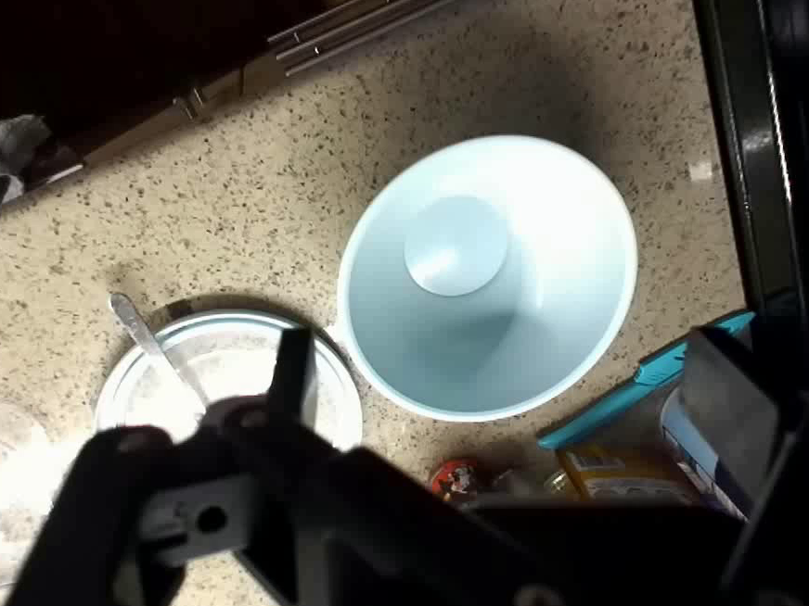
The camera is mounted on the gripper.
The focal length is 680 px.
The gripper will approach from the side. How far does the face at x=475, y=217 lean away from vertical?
89 degrees
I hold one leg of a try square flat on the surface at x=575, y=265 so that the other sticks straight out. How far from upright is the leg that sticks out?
73 degrees
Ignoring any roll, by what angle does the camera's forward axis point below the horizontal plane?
62 degrees
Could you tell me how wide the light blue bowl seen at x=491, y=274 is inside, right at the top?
17 cm
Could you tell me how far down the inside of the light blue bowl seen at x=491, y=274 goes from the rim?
8 cm
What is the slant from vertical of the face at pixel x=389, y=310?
34 degrees
